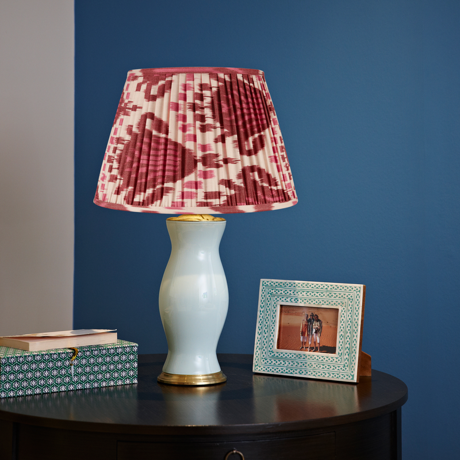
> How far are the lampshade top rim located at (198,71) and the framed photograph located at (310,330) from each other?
about 1.9 ft
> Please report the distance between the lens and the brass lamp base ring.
about 5.5 ft
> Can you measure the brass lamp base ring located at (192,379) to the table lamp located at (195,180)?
about 1.3 ft
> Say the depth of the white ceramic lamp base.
about 5.5 ft
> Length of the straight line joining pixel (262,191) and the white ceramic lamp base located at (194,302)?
about 0.9 ft
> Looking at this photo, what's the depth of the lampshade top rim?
about 5.3 ft
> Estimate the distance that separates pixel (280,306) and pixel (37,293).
about 2.5 ft
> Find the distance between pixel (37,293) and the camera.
about 7.5 ft
